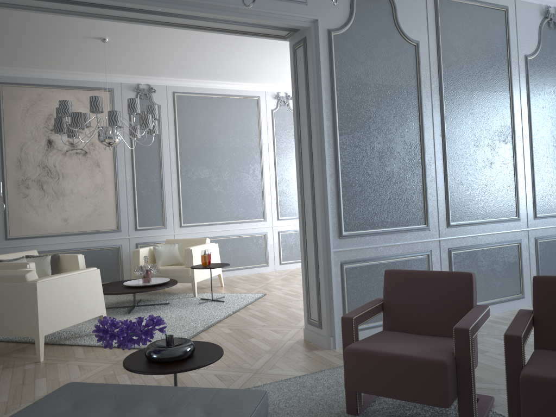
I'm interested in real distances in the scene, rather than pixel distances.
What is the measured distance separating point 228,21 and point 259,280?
3.88m

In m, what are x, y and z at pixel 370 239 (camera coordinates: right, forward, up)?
(0.65, 3.42, -0.28)

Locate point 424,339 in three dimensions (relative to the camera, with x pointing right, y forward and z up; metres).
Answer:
(0.68, 2.24, -0.65)

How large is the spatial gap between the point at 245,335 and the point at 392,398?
6.23ft

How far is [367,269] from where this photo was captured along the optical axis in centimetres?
340

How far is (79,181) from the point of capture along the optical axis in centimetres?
596

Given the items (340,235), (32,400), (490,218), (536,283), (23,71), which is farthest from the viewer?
(23,71)

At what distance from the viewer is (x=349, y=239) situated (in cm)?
334

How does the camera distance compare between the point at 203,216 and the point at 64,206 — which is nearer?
the point at 64,206

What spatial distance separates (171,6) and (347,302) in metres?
2.21

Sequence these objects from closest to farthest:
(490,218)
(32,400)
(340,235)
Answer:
(32,400) → (340,235) → (490,218)

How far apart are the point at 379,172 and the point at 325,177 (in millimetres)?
456

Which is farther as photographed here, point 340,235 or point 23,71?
point 23,71

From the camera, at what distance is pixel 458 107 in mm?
3838

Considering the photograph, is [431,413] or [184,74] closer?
[431,413]

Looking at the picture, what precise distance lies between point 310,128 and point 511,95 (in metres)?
1.97

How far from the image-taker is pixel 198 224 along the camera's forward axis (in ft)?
21.7

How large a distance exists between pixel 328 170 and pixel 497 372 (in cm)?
157

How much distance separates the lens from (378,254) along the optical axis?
3447 millimetres

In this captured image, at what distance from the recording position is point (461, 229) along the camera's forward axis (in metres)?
3.81

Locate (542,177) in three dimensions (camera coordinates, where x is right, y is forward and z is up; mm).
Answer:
(2349, 4272, 202)

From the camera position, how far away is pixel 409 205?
358cm

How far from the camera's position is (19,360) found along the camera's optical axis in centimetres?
339
